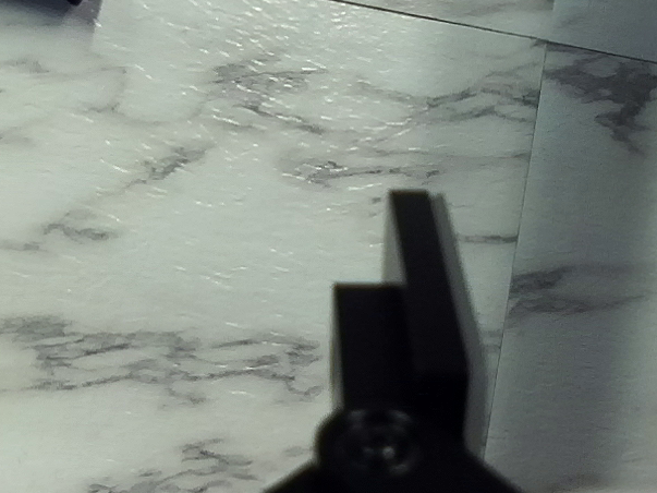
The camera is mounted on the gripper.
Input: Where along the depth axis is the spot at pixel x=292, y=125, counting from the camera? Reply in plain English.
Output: The camera is 0.565 m from the spot at pixel x=292, y=125.
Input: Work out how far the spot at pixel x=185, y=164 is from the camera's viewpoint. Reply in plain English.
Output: It's about 0.550 m away.
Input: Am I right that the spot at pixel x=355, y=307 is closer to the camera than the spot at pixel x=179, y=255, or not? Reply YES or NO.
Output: YES
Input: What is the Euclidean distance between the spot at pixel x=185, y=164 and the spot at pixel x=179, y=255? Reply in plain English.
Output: It's about 0.044 m.
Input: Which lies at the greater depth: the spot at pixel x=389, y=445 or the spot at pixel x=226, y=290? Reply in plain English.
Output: The more distant is the spot at pixel x=226, y=290.
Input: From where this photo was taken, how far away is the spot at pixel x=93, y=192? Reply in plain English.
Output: 0.537 m from the camera.
